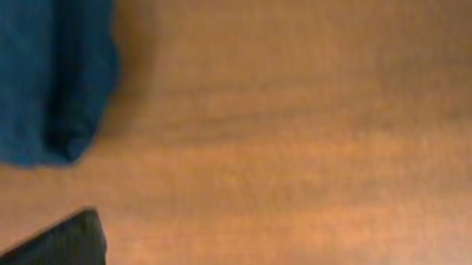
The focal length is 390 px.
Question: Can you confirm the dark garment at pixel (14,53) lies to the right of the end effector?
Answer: No

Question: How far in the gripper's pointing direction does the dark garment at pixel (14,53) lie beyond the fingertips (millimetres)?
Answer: 135

